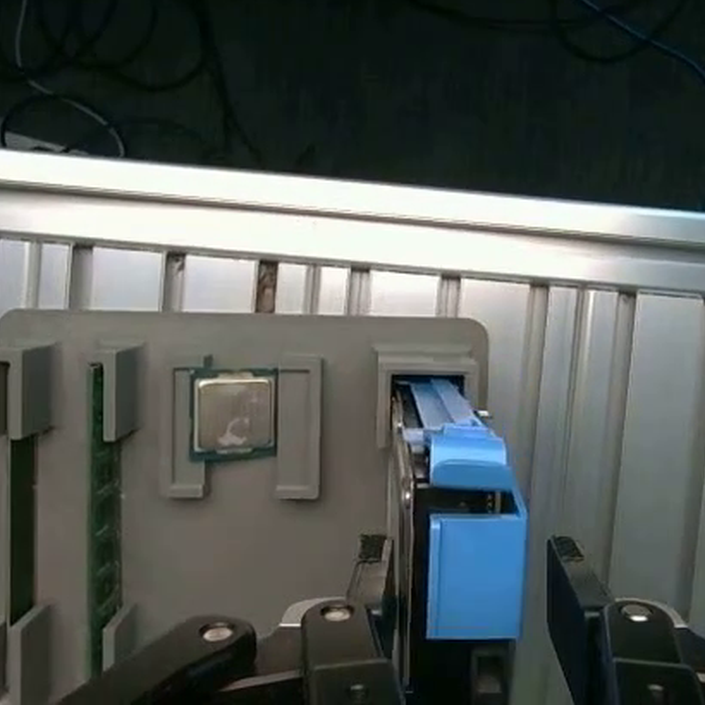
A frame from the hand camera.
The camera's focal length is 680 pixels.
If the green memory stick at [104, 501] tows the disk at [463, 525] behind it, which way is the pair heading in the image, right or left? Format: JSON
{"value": "left"}
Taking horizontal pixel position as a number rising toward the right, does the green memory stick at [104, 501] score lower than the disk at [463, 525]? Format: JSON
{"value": "yes"}
